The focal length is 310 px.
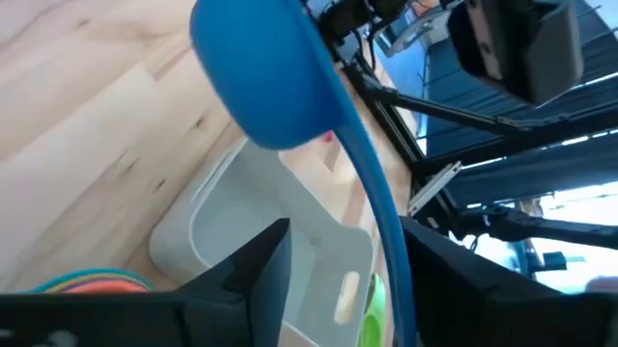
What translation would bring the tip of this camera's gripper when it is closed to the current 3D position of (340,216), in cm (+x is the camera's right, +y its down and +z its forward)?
(3.3, 4.1, 36.1)

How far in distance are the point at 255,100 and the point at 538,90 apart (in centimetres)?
12.8

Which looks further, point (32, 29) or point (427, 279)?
point (32, 29)

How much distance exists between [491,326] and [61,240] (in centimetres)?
24.4

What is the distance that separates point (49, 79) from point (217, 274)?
238mm

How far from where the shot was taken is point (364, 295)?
0.33 m

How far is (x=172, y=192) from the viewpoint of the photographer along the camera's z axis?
269 millimetres

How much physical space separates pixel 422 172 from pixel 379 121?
167mm

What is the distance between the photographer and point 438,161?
0.71m

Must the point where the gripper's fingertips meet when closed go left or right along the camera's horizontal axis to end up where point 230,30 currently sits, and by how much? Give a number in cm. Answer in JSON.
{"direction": "left", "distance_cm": 3.1}

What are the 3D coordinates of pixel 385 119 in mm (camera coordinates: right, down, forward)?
(156, -121, 660)

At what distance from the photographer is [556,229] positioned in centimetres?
63.2

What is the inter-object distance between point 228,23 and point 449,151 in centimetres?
70.5

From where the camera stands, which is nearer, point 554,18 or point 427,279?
point 427,279

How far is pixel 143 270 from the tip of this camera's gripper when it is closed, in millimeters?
195

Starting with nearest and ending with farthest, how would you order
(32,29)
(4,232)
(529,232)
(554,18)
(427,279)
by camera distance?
(427,279) < (554,18) < (4,232) < (32,29) < (529,232)

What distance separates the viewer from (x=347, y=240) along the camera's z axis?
36.6 cm

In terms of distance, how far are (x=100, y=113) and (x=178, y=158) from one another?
0.223ft

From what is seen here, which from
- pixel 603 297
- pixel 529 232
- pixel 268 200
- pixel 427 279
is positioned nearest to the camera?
pixel 603 297

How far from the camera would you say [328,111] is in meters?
0.08

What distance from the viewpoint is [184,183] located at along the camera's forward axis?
28.0cm

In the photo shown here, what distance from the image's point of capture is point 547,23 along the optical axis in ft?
0.40

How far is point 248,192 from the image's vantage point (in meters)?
0.33

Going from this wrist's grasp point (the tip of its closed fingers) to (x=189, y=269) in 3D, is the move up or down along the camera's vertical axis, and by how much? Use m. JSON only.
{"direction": "down", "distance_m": 0.046}

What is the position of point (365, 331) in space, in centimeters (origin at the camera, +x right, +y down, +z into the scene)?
(7.4, 21.5, 43.1)

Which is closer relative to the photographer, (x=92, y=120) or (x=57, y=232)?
(x=57, y=232)

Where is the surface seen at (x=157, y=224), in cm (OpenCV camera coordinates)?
(-12.4, 3.9, 25.1)
